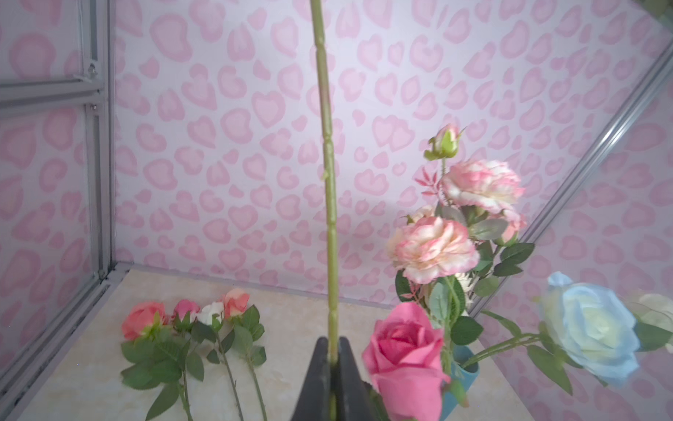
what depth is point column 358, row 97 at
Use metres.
0.572
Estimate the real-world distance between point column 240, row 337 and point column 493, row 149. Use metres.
0.788
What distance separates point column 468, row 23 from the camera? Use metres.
0.550
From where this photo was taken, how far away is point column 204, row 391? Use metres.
0.454
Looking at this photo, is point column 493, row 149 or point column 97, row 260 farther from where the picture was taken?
point column 493, row 149
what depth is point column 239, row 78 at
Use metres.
0.506
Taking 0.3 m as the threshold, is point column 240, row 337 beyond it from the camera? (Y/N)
Y.
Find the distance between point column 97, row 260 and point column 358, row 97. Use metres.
0.722
